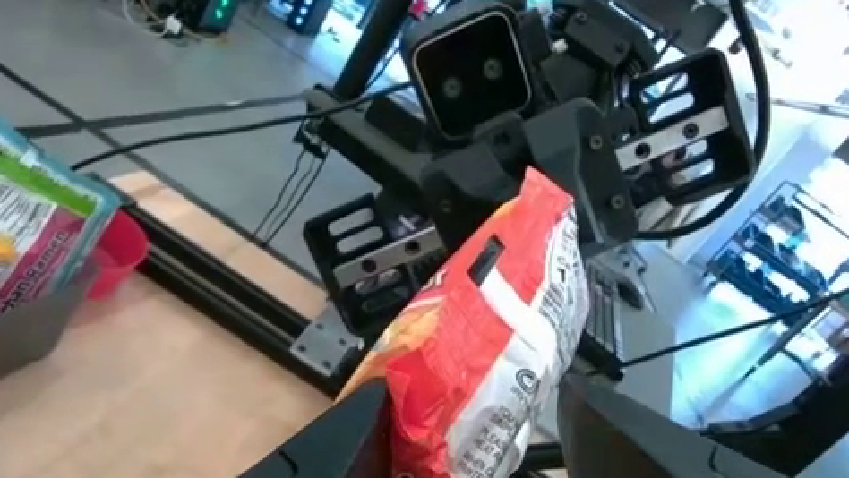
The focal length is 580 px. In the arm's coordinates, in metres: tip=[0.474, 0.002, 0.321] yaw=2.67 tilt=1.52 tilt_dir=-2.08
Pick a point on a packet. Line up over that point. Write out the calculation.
Packet: at (466, 394)
Spot straight below the gripper: (471, 393)
Gap right in the picture ≈ -0.002 m
Gap up in the picture ≈ -0.002 m
Picture right, in the arm's axes = (cos(yaw), sin(yaw)) = (cos(2.67), sin(2.67)) = (-0.891, 0.454)
Picture up, in the arm's axes = (-sin(yaw), cos(yaw)) = (-0.454, -0.891)
Move = gap right × picture right + gap up × picture up = -0.002 × (-0.891, 0.454) + (-0.002) × (-0.454, -0.891) = (0.003, 0.001) m
Goal = tip + move = (0.474, 0.002) + (0.003, 0.001) = (0.477, 0.003) m
Distance to move = √(0.003² + 0.001²) = 0.003 m
Lined up before the move (within 0.02 m)? 0.003 < 0.02, so yes
